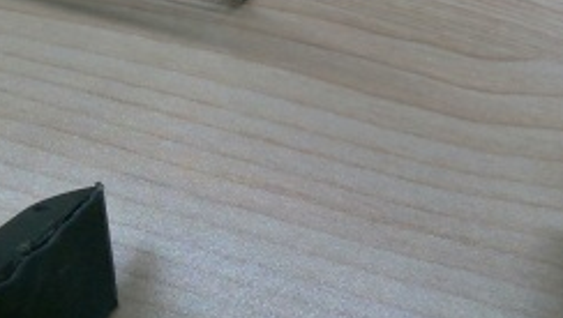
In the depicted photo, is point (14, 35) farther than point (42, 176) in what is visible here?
Yes

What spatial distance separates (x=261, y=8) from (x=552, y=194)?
8.3 centimetres

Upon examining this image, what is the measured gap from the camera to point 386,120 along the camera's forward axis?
0.369 feet

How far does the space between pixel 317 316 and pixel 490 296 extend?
3.3 centimetres

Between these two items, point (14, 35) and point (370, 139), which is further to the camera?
point (14, 35)

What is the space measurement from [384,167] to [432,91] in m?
0.024

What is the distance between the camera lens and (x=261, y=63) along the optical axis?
0.402ft

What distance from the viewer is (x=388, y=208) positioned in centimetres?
10.2

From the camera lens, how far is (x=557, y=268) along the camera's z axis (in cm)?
9.4

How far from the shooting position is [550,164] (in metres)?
0.105

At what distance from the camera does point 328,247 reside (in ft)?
0.325

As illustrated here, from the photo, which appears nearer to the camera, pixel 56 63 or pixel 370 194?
pixel 370 194

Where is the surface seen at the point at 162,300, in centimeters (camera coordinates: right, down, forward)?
(-2.2, 2.7, 9.6)

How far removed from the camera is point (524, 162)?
0.346ft

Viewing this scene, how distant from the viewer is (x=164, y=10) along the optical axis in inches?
5.22

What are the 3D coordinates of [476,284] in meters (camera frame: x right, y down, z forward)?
(0.038, 0.024, 0.094)

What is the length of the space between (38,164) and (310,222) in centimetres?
6.1

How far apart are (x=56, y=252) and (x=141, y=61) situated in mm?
66

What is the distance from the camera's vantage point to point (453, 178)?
105mm

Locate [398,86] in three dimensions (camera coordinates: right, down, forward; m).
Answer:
(0.027, -0.017, 0.117)

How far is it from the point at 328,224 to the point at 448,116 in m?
0.038
